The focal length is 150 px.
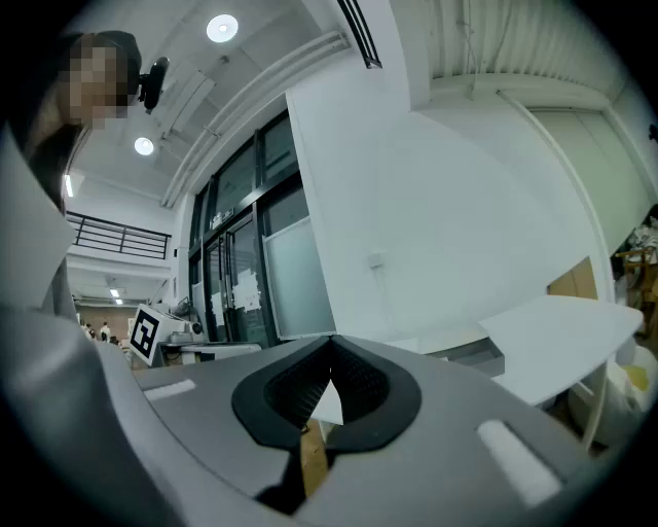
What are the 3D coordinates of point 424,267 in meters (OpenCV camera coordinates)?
(0.525, 0.043, 0.841)

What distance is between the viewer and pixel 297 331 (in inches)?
58.76

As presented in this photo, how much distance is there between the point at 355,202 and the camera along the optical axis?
3.505 ft

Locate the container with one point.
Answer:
(469,354)

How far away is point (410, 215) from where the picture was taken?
2.962 feet

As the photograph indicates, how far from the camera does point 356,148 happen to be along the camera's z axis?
3.674 ft

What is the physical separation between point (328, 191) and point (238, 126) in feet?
10.061

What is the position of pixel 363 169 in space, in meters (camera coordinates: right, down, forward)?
(0.219, -0.682, 1.071)

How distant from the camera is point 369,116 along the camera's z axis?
111.0 centimetres

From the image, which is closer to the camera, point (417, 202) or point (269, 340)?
point (417, 202)

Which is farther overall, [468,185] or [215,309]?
[215,309]

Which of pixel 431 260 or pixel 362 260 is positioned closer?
pixel 431 260

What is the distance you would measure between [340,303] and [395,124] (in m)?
1.486

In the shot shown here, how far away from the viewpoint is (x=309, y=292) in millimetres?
1484

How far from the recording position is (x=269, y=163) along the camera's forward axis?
85.84 inches

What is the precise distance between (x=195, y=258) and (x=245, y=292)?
207.6 cm

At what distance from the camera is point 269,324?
5.046 ft

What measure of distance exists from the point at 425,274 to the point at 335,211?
738 mm
